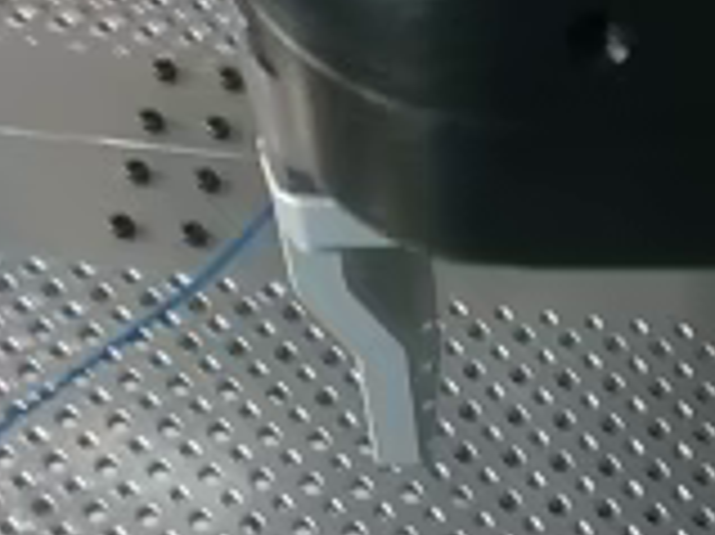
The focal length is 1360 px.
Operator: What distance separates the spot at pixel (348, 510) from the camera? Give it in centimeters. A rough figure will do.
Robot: About 54 cm.
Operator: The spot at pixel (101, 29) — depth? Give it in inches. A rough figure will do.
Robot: About 27 in.
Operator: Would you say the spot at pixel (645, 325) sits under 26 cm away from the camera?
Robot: No.
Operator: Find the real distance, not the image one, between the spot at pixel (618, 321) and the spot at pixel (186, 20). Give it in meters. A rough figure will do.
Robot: About 0.26 m.
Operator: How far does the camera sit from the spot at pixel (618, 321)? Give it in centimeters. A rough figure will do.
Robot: About 59 cm.
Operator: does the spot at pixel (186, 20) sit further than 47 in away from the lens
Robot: No.
